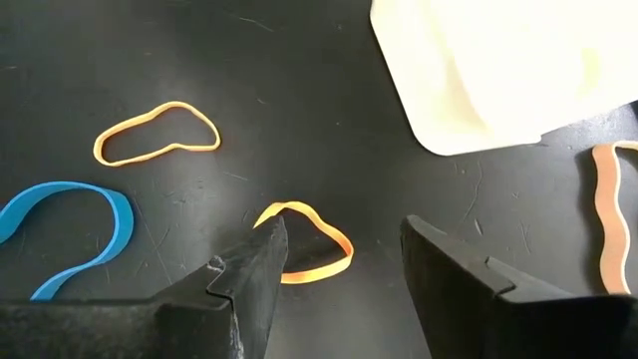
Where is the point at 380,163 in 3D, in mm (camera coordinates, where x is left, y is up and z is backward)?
(-41, 10, -213)

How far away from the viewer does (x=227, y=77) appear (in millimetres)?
209

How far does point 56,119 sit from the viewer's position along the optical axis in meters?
0.196

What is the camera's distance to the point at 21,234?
18.7 cm

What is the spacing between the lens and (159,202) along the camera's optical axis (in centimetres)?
19.7

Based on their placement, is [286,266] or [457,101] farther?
[286,266]

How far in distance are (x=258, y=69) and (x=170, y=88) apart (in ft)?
0.186

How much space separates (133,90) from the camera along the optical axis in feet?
0.664

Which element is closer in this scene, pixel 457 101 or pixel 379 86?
pixel 457 101

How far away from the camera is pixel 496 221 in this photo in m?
0.216

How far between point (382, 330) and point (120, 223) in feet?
0.548

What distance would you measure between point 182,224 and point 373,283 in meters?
0.123

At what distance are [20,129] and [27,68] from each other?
0.038 metres

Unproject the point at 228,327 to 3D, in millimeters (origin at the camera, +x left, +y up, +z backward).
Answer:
(15, -26, -55)

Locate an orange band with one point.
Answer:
[303,240]

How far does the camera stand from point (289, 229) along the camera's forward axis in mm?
202

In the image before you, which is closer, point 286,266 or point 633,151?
point 286,266

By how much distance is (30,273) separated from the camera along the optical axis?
185mm
